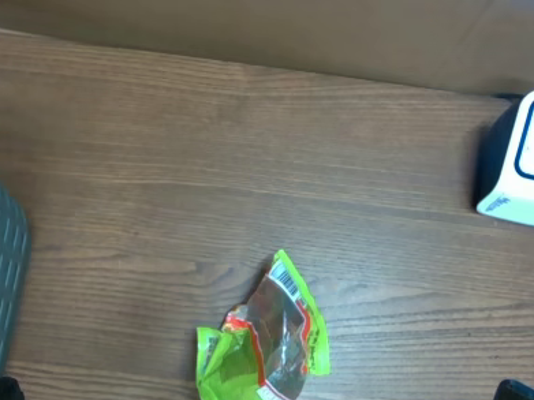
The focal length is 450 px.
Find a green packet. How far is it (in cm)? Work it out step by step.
Location: (267, 348)
Opposite edges: (222, 322), (295, 397)
Span in pixels = √((295 − 222)² + (397 − 322)²) = 105 px
True span ≈ 10.4 cm
Distance from the camera = focal length × true span / span in pixels = 450 × 10.4 / 105 = 44.6 cm
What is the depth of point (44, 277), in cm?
47.0
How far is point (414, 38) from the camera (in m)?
0.483
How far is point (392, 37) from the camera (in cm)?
48.5
